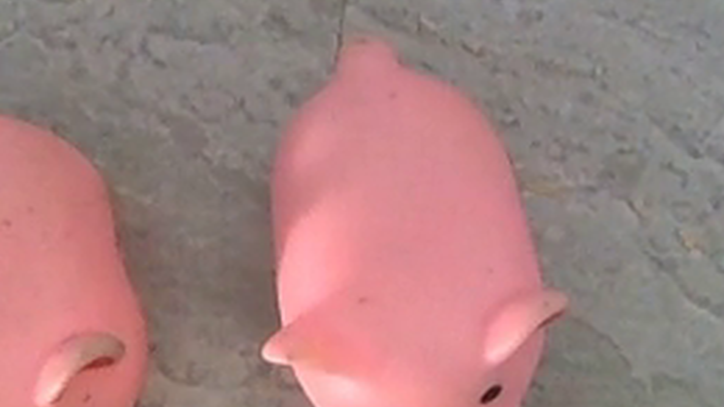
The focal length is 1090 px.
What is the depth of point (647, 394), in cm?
13.8
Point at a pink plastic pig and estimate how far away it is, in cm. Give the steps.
Position in the image: (399, 271)
Opposite edges: (277, 250), (538, 266)
Size in pixels = sqrt((538 - 277)**2 + (266 - 250)**2) = 261 px
Physical size ~ 3.0 cm
Distance from the camera = focal length * physical size / size in pixels = 1090 * 3.0 / 261 = 12.5 cm
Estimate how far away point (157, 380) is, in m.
0.143
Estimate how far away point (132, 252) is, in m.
0.146
